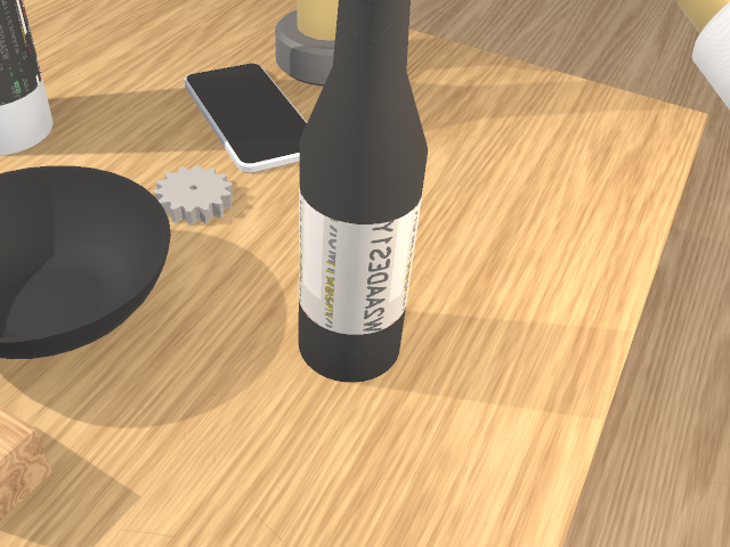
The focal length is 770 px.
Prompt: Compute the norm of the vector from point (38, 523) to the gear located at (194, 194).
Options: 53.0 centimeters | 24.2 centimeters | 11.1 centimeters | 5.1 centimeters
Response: 24.2 centimeters

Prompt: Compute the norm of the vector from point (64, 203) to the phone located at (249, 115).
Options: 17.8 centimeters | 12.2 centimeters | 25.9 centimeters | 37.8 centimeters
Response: 17.8 centimeters

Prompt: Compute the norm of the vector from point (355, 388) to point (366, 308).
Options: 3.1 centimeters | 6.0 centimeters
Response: 6.0 centimeters

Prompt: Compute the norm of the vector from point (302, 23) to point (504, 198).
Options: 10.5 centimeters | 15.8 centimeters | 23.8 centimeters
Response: 23.8 centimeters

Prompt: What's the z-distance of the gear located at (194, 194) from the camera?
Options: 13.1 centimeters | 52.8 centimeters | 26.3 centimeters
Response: 52.8 centimeters

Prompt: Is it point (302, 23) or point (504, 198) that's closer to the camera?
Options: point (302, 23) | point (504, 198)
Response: point (504, 198)

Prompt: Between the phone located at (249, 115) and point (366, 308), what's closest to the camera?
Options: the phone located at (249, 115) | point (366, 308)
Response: point (366, 308)

